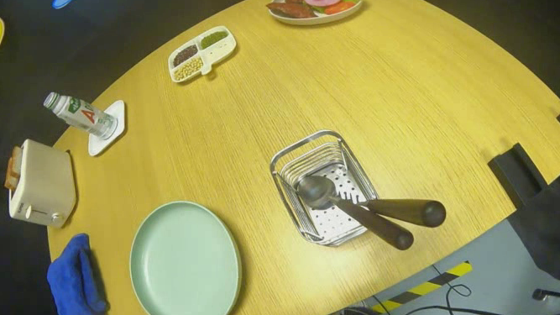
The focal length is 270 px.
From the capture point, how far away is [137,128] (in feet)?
1.681

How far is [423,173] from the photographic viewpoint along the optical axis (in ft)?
0.963

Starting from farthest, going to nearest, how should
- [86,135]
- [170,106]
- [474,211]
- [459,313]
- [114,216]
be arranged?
[459,313], [86,135], [170,106], [114,216], [474,211]

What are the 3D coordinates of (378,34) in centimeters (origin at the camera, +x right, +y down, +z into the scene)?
(16.8, -27.0, 42.3)

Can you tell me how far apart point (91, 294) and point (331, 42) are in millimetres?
668

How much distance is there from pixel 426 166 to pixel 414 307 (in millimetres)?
912

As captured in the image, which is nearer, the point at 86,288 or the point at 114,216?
the point at 86,288

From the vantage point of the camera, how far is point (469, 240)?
0.767 feet

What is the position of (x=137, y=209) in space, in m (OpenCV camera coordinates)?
(-0.252, 0.092, 0.420)

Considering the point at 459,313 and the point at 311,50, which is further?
the point at 459,313

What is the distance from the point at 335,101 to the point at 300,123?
0.209 feet

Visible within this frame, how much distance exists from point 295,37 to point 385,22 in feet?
0.587

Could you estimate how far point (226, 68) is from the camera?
498 mm

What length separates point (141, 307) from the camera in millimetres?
336

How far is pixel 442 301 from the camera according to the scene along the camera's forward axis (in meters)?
0.784

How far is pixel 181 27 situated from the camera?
61.8 centimetres

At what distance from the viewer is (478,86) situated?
316 mm

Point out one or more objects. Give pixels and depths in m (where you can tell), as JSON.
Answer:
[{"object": "toaster", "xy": [42, 183]}, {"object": "wire cutlery holder", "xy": [332, 223]}, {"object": "divided dish", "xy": [201, 54], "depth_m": 0.531}, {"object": "bottle", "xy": [81, 113], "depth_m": 0.425}, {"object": "blue cloth", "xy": [76, 283], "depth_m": 0.320}, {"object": "plate", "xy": [185, 266], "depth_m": 0.341}]
